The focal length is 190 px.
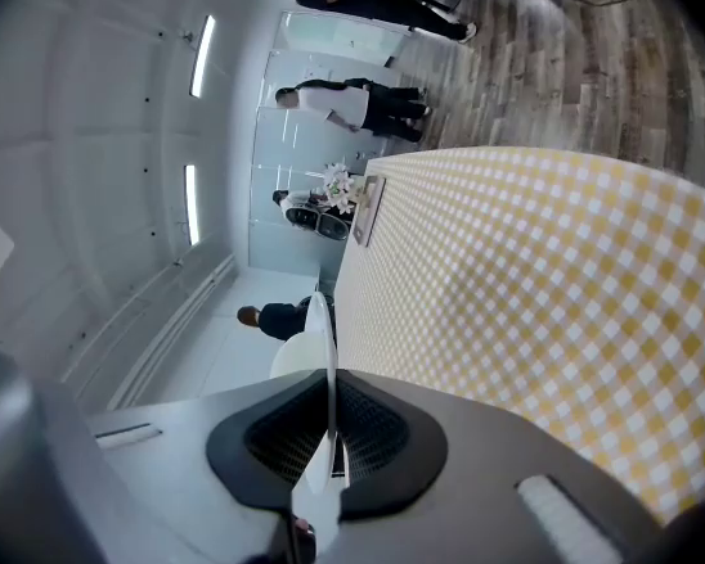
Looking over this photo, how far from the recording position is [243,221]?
3388 millimetres

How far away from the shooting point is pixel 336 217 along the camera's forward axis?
7.506ft

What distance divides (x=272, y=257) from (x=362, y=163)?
2.585 m

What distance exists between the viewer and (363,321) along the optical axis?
594 millimetres

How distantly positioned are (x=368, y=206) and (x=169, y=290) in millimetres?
3773

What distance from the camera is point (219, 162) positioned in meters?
2.714

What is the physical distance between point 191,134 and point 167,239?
6.415 feet

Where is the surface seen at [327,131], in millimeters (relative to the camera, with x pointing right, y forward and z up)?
(-379, 2721, 2536)

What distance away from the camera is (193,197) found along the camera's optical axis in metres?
2.069

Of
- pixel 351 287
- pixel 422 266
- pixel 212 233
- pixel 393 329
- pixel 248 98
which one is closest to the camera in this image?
pixel 422 266

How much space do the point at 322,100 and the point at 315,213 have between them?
1.272 metres

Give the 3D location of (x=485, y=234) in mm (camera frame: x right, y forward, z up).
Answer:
(153, 198, 52)

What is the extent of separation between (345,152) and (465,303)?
3.541m

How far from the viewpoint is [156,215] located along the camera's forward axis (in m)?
2.083

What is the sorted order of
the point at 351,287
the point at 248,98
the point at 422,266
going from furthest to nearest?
the point at 248,98
the point at 351,287
the point at 422,266

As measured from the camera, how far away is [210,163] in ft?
8.807

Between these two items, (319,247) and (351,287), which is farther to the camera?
(319,247)

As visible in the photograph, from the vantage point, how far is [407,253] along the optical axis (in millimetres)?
384

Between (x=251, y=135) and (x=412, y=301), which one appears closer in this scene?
(x=412, y=301)

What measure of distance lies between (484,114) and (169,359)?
14.166ft

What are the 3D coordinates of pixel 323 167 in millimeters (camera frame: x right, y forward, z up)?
(-482, 3046, 2008)

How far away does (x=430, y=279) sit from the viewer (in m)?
0.298

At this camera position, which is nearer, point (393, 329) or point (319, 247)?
point (393, 329)
